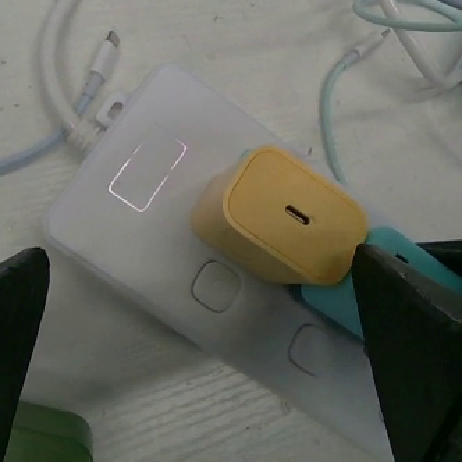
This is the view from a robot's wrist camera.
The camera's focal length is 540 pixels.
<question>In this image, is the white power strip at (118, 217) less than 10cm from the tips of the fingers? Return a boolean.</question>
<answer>True</answer>
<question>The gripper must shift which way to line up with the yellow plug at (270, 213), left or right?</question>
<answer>Right.</answer>
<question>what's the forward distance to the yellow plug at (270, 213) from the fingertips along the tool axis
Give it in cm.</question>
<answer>Approx. 1.0cm.</answer>
